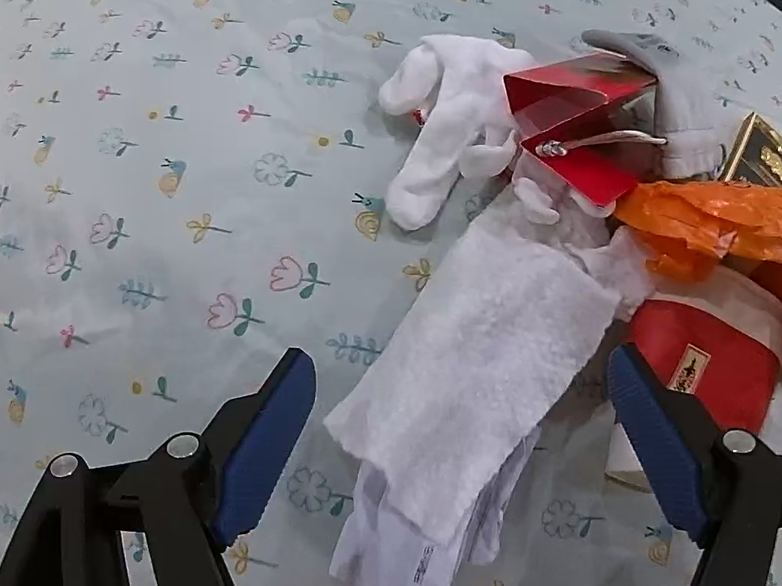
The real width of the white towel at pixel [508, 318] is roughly 5.8 cm.
